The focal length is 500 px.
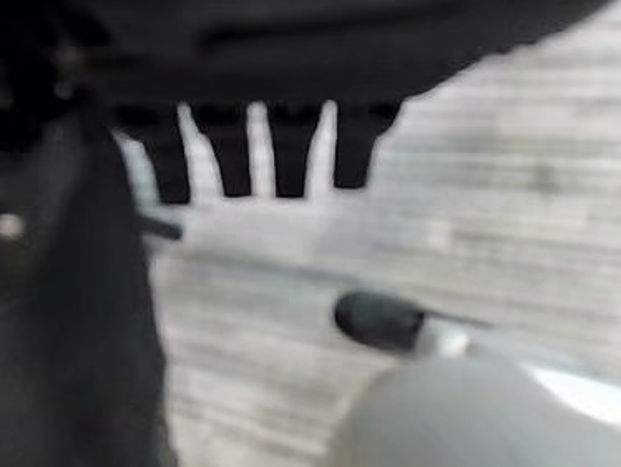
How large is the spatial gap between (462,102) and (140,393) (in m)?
0.589

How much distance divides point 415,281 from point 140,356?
1.764 ft

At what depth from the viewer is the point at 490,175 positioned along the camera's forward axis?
23.08 inches

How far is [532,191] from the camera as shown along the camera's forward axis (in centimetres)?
57.0

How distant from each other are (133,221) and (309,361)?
1.887ft

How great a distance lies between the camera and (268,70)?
65 millimetres

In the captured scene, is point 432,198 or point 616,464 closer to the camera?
point 616,464

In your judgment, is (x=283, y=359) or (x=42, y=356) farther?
(x=283, y=359)

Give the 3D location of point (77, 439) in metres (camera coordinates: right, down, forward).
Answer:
(-0.036, 0.032, 0.078)

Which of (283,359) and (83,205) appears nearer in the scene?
(83,205)

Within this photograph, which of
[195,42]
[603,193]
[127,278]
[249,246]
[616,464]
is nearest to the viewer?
[195,42]

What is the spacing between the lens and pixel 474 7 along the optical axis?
56mm

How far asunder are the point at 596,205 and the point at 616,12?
8.65 inches

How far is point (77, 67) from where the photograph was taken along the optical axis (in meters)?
0.061

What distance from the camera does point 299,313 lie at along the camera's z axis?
25.43 inches

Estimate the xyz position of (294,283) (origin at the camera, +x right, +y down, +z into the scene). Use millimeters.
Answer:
(-23, 64, 652)

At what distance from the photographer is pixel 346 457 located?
0.139m

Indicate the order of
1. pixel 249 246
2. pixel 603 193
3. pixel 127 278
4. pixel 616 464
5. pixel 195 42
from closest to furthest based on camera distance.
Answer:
pixel 195 42 → pixel 127 278 → pixel 616 464 → pixel 603 193 → pixel 249 246

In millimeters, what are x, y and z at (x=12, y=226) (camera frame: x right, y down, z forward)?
(-38, -1, 62)

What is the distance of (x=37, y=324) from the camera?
67 mm

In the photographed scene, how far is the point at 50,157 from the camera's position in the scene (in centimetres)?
6.6

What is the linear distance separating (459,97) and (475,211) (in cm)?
14.1

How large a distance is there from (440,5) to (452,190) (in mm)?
564
